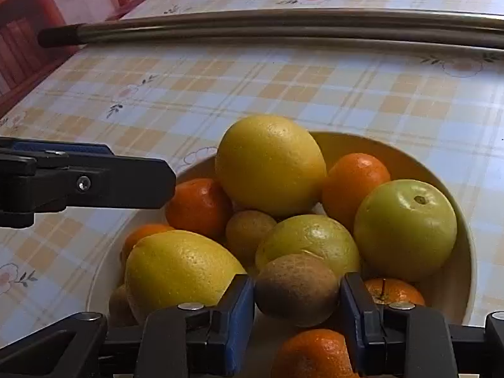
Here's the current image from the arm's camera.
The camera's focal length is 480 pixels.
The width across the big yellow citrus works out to 6.2 cm.
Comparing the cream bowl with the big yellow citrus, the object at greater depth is the big yellow citrus.
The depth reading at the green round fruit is 19.6 cm.
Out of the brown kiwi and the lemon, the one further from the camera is the lemon.
